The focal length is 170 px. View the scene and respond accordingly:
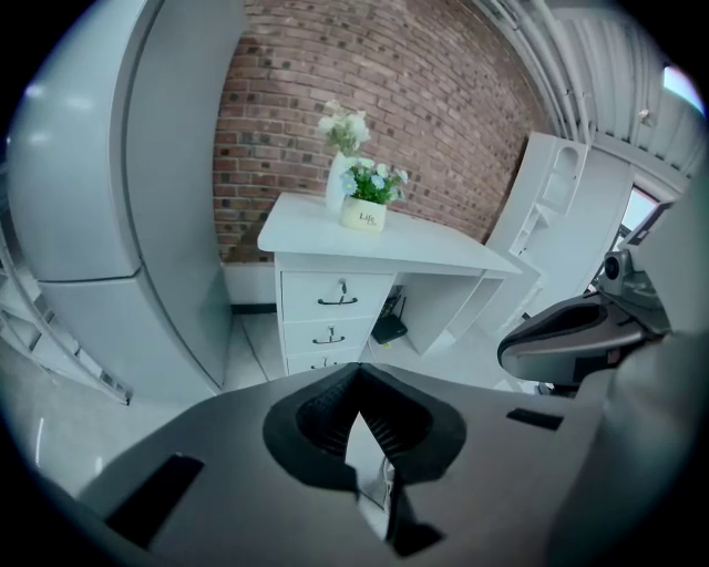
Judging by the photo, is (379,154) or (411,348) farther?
(411,348)

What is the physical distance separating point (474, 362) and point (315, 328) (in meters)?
1.261

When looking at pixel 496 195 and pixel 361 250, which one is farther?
pixel 496 195

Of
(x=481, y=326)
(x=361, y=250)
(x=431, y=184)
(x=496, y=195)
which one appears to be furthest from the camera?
(x=481, y=326)

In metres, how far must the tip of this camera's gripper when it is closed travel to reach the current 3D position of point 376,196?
0.391

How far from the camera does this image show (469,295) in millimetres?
735

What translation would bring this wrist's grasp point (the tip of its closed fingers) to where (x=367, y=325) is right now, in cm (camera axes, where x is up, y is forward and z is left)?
(-10.1, 47.3, -3.0)

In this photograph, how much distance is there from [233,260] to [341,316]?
710 millimetres

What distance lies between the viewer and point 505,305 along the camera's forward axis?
1.259 meters

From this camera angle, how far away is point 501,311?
4.254ft

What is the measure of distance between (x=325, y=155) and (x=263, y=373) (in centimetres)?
107.2

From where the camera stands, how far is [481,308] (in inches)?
36.91

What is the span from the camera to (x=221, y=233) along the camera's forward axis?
2.212ft

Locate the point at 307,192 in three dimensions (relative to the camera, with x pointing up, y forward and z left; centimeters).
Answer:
(43.1, 72.9, 23.5)

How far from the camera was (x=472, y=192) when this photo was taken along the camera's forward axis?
3.552 feet

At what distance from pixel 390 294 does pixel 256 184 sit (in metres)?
1.059

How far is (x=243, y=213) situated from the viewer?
2.190 ft

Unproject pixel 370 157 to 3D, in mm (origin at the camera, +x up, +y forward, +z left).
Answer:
(628, 731, -71)

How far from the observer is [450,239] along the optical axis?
26.88 inches

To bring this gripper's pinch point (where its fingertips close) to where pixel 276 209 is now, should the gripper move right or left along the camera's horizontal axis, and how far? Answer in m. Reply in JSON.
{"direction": "left", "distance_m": 0.231}

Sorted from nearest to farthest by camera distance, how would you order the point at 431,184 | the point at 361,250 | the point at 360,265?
the point at 361,250, the point at 360,265, the point at 431,184

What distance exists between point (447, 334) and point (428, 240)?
0.900 meters

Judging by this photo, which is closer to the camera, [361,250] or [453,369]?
[361,250]

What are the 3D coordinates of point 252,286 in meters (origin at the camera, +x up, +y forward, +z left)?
(-0.025, 0.856, 0.590)

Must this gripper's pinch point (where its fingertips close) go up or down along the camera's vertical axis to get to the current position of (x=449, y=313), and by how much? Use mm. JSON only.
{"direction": "down", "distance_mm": 123}

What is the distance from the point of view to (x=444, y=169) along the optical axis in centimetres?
89.6

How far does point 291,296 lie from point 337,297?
0.394 ft
